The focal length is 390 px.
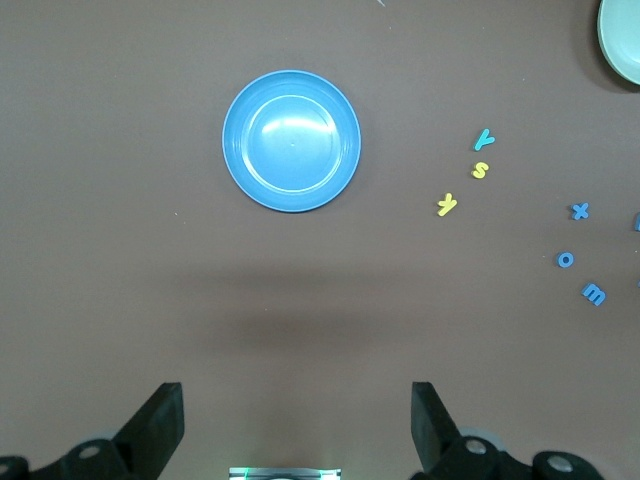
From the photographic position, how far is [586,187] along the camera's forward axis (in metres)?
0.611

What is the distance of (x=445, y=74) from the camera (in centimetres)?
57.0

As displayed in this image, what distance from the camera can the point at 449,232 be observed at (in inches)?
24.18

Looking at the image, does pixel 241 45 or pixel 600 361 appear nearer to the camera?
pixel 241 45

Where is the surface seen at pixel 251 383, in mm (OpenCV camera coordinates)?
(-120, 232, 645)

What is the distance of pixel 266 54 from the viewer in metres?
0.555

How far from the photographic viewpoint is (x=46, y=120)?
0.558 meters

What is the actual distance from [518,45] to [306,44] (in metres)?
0.313

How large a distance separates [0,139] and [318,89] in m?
0.468

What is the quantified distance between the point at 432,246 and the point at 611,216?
0.297 m

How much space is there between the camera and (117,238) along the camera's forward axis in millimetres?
592

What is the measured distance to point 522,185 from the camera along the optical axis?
606 mm

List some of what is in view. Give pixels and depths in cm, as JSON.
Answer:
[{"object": "blue plate", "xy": [292, 139], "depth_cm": 57.2}]

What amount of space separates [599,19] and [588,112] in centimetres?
12.6

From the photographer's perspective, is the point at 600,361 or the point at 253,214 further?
the point at 600,361

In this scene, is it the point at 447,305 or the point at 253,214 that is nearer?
the point at 253,214

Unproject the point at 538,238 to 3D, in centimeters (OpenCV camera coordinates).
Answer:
(34.8, -0.9, 62.3)

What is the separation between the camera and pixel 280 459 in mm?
673
